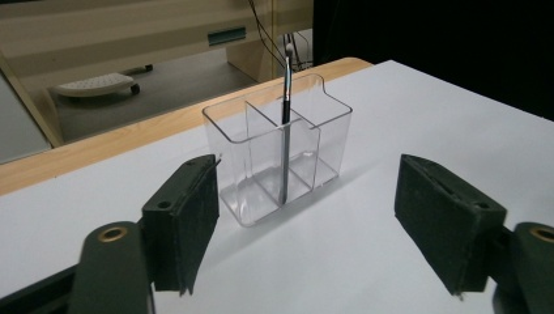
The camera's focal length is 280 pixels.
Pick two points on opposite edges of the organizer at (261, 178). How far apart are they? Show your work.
True span ≈ 11.2 cm
Opposite edges: (265, 89), (300, 196)
Span in the image = √((300 - 265)² + (196 - 89)²) = 113 px
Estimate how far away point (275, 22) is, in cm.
156.3
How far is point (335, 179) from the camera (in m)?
0.317
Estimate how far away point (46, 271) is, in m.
0.233
